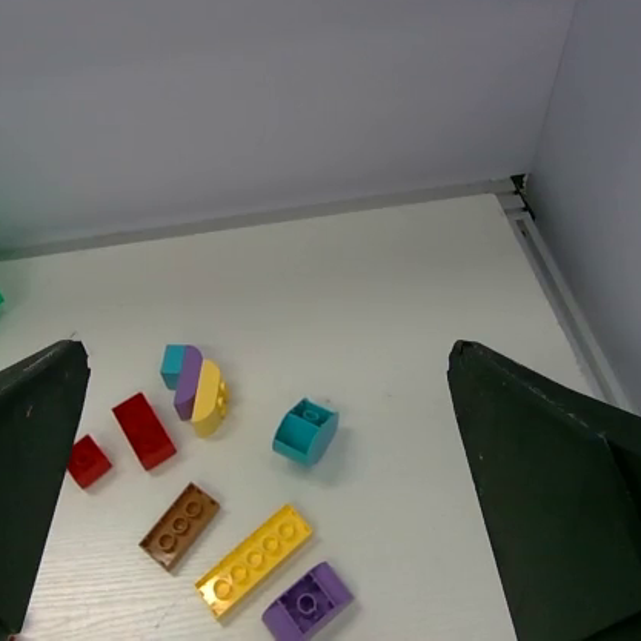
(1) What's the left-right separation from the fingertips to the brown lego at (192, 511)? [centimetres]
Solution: 5.9 cm left
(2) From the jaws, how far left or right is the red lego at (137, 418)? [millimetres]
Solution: 114 mm left
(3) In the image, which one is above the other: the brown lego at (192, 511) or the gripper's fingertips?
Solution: The gripper's fingertips
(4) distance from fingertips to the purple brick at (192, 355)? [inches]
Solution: 16.8 in
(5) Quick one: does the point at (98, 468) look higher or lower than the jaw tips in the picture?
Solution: Lower
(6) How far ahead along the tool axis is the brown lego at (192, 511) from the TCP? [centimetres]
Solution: 9.3 cm
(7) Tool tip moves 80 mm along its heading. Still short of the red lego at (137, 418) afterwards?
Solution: Yes
